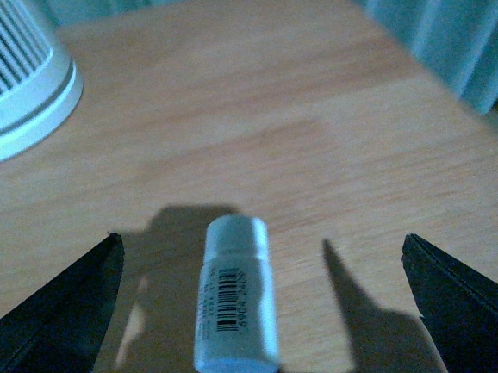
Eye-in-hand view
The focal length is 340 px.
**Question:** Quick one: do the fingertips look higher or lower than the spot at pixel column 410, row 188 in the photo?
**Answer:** lower

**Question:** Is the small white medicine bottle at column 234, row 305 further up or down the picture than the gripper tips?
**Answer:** down

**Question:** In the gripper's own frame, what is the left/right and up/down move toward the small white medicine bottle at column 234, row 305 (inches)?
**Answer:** 0.3 to the left; 0.8 down

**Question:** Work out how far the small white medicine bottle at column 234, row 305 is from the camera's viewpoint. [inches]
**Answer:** 4.2

